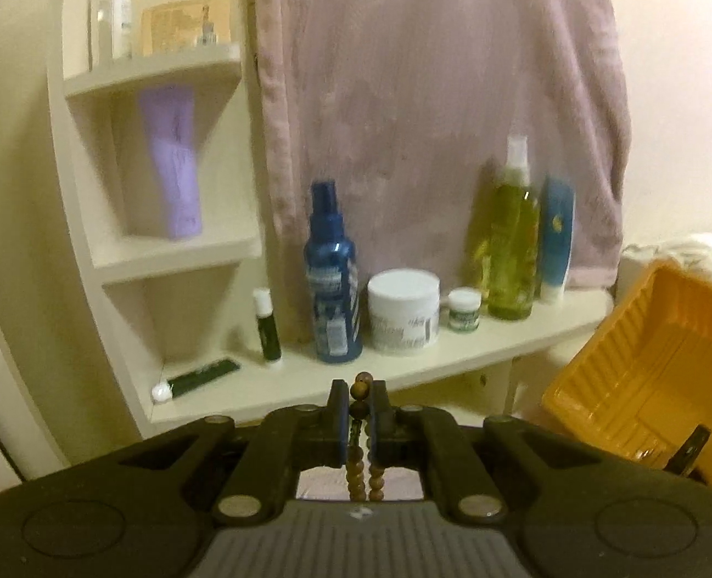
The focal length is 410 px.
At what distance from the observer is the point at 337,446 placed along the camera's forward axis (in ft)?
0.309

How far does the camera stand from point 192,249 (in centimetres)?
24.1

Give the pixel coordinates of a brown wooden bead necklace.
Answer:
[362,387]

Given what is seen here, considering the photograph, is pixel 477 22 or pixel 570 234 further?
pixel 570 234

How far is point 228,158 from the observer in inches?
12.17

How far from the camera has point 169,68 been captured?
194mm

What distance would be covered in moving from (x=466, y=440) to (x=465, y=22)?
0.352 metres

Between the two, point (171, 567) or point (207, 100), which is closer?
point (171, 567)

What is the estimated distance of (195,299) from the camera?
1.120ft

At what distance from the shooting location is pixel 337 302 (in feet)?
1.029

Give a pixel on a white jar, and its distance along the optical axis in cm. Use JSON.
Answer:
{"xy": [404, 321], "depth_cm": 32.9}

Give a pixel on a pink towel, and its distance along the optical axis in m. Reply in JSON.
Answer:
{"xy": [426, 107], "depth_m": 0.320}

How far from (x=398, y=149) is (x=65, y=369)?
378mm

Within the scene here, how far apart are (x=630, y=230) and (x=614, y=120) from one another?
0.204m

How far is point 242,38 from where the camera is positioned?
0.271 meters

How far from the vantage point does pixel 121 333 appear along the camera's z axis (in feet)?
0.845

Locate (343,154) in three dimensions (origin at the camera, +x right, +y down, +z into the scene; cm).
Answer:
(-1.0, -10.9, 31.9)

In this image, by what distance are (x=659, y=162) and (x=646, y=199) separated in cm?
6.5

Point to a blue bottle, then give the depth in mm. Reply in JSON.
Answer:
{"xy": [333, 293], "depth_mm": 311}

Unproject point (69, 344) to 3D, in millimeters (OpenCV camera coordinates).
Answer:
(-275, 53, 321)

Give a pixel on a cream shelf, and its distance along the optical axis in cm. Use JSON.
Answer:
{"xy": [426, 370], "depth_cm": 32.4}

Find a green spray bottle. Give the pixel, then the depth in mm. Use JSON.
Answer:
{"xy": [511, 249], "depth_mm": 353}

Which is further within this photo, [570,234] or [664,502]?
[570,234]
